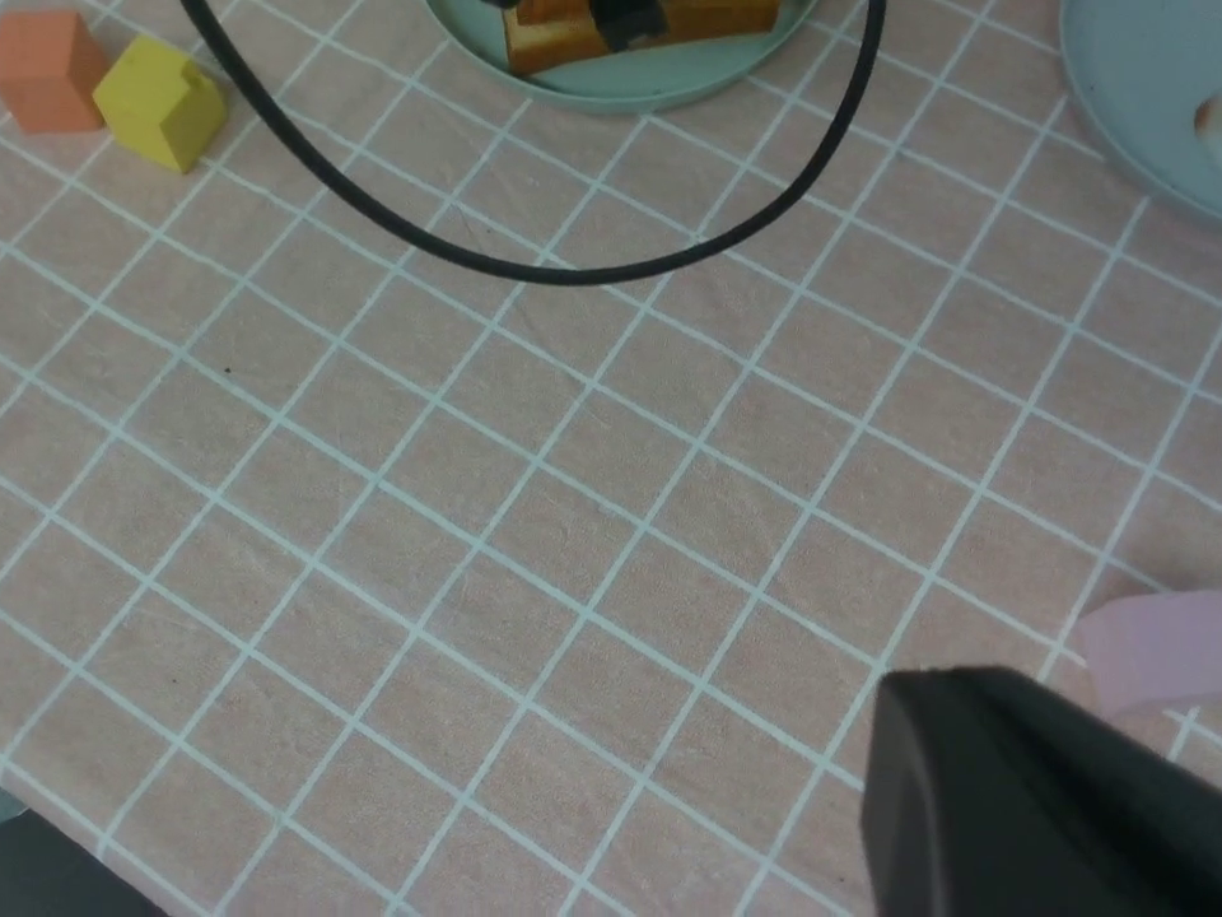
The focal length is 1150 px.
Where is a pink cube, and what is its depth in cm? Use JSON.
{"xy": [1160, 641], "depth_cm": 37.2}
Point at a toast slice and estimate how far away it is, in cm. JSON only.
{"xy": [560, 42], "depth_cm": 49.7}
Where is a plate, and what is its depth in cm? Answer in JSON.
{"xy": [662, 78], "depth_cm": 50.4}
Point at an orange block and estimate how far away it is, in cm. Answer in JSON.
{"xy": [51, 65], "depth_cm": 48.5}
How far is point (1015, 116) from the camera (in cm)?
49.0
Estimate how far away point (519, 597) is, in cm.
42.8
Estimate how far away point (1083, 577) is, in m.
0.418
